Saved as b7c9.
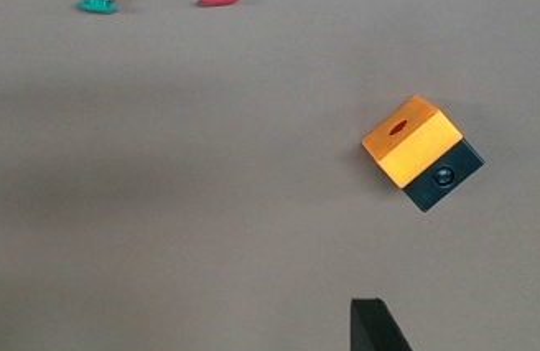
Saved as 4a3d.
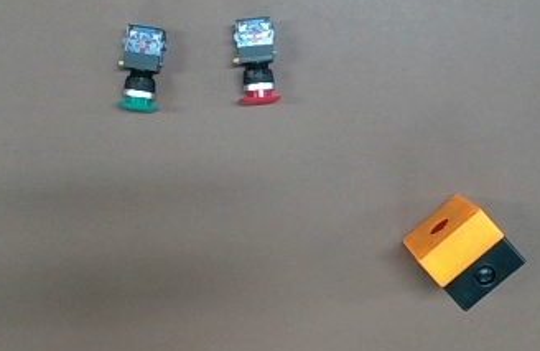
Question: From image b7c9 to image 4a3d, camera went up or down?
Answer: up

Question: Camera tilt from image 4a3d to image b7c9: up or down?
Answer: down

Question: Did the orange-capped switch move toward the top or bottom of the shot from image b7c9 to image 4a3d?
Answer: bottom

